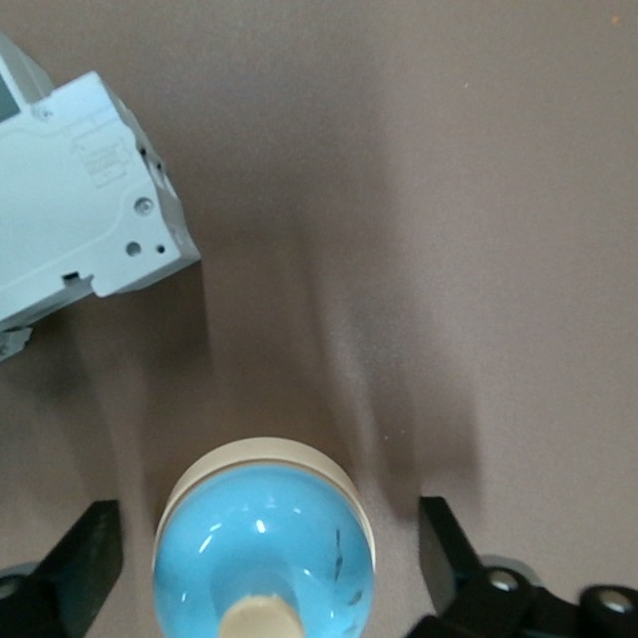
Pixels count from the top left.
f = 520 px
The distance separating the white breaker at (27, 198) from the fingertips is 0.11 meters.
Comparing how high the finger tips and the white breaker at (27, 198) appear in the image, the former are lower.
